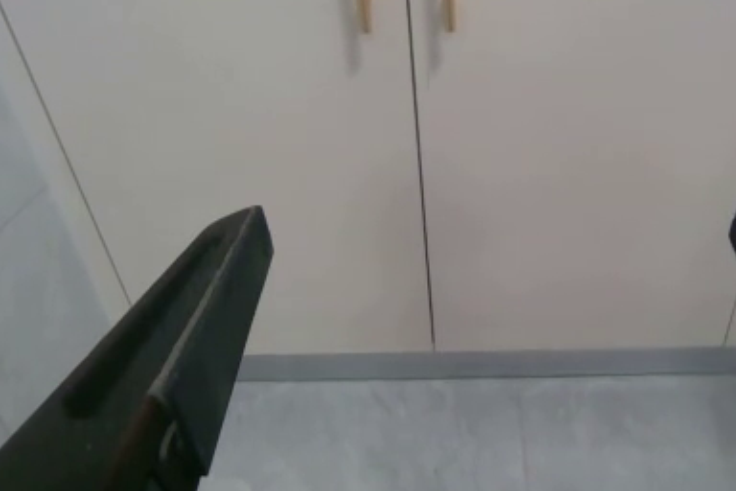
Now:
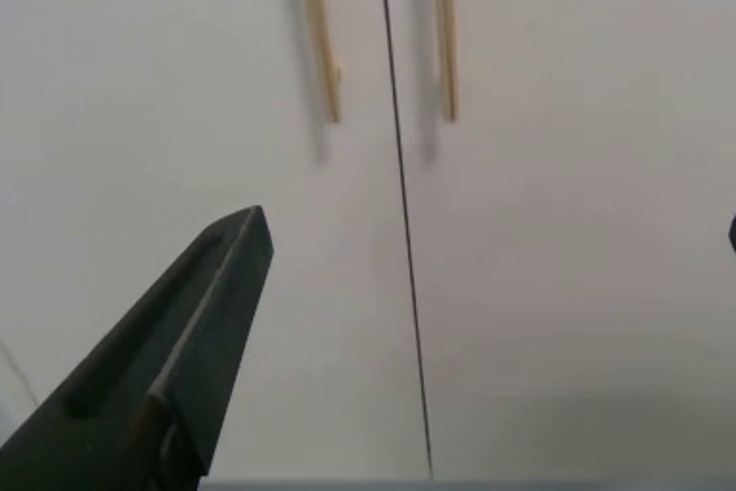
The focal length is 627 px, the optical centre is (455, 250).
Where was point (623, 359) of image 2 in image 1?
[584, 238]
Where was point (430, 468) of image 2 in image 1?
[432, 341]
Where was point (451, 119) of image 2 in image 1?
[450, 30]
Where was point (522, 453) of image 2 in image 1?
[506, 327]
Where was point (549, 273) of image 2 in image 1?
[523, 160]
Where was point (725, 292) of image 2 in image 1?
[659, 178]
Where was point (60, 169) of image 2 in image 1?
[164, 71]
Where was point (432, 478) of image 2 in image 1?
[435, 349]
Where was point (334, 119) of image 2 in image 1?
[365, 31]
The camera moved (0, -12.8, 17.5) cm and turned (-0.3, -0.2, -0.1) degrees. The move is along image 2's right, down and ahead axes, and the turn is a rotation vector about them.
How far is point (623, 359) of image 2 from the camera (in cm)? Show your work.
Match in image 1: (584, 238)
Lens distortion: small
Corrected for the turn = (584, 238) rotated by (0.3, 0.2, 0.1) degrees = (586, 235)
Disparity in y = 235 - 359 = -124 px
Pixels from centre = 235 - 250 = -15 px
Depth = (focal length * move down - pixels from centre * move ahead) / disparity = (627 * (-12.8) - (-15) * 17.5) / (-124) = (-8025.6 - (-262.5)) / (-124) = -7763.1 / (-124) = 62.6 cm
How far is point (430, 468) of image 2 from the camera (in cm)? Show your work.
Match in image 1: (432, 341)
Lens distortion: small
Corrected for the turn = (432, 341) rotated by (0.3, 0.2, 0.1) degrees = (434, 338)
Disparity in y = 338 - 468 = -130 px
Pixels from centre = 338 - 250 = 88 px
Depth = (focal length * move down - pixels from centre * move ahead) / disparity = (627 * (-12.8) - 88 * 17.5) / (-130) = (-8025.6 - 1540) / (-130) = -9565.6 / (-130) = 73.6 cm
